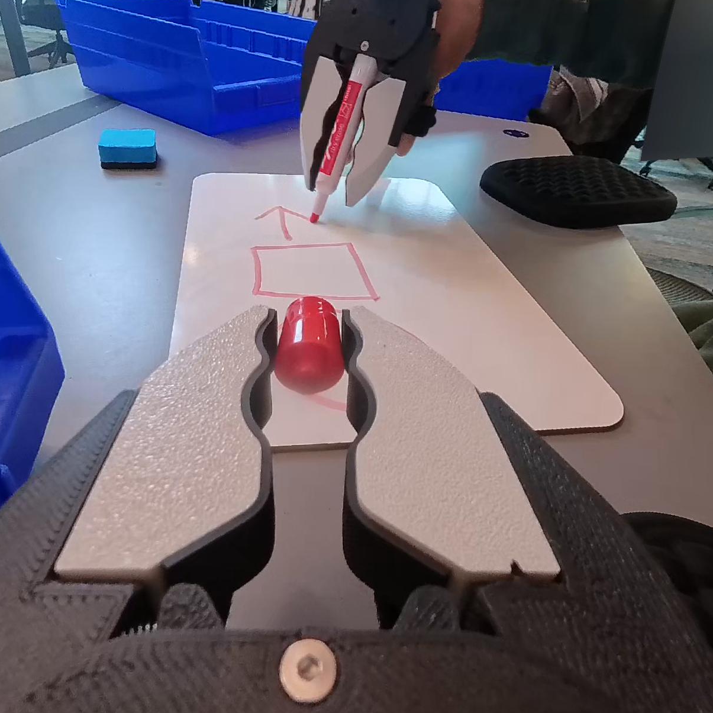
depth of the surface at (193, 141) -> 49.6 cm
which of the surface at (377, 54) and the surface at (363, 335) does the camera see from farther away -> the surface at (377, 54)
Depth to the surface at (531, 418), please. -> 24.2 cm
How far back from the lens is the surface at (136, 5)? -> 62.2 cm
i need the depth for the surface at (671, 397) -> 27.2 cm
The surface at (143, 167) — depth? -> 42.4 cm
